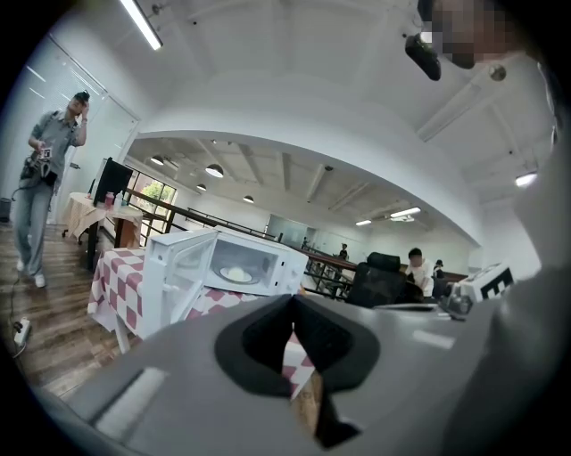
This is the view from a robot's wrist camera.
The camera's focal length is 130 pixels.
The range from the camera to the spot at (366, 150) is 5.0 ft.
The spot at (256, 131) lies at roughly 5.0 ft from the camera.
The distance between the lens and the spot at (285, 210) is 14.7 ft.
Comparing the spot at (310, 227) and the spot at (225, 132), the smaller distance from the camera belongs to the spot at (225, 132).
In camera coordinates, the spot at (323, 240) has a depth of 14.7 ft.
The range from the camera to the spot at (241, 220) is 14.4 ft.
